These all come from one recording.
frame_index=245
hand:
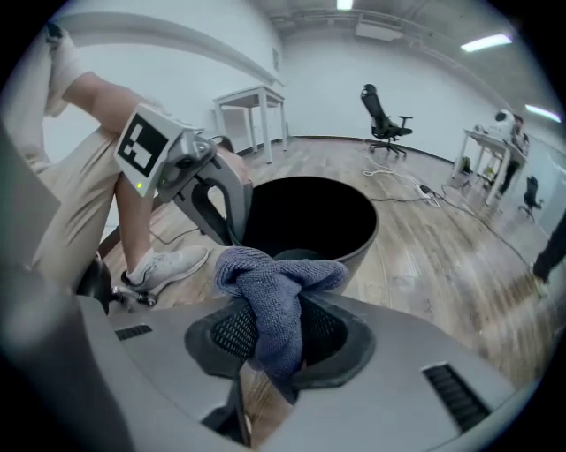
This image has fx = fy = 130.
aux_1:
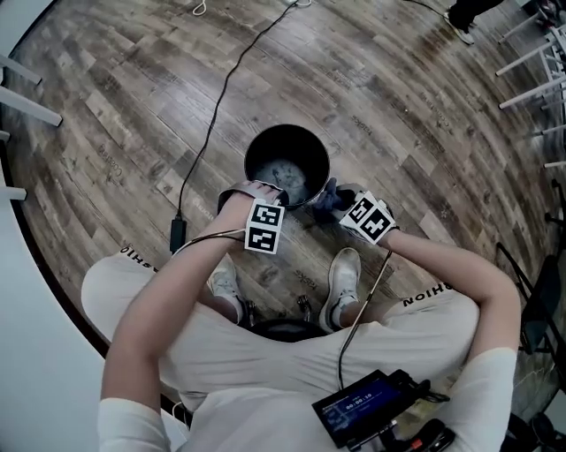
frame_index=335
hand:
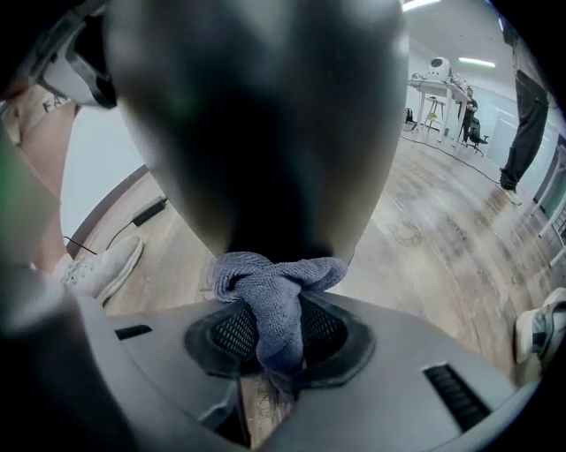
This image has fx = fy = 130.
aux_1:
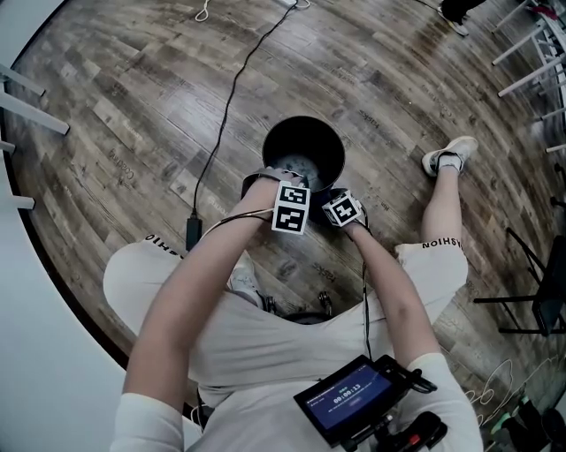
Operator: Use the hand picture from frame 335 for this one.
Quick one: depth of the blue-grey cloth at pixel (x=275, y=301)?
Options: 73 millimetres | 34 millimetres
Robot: 73 millimetres
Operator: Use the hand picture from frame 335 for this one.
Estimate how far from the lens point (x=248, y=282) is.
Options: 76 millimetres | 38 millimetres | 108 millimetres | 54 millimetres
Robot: 76 millimetres
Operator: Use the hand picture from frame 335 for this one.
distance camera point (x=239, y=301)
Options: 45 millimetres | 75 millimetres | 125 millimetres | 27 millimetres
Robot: 75 millimetres
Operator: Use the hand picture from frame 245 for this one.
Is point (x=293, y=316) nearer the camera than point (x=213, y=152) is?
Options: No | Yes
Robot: Yes
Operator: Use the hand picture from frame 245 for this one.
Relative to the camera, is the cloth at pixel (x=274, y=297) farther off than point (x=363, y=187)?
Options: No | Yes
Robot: No
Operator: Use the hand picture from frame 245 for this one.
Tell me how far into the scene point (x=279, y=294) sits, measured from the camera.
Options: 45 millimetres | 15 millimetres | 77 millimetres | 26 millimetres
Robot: 77 millimetres
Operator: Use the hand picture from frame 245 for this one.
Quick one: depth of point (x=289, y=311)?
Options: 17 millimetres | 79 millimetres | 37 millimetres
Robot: 79 millimetres
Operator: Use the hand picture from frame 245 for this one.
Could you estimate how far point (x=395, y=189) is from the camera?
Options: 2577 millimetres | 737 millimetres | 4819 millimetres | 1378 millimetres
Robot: 737 millimetres
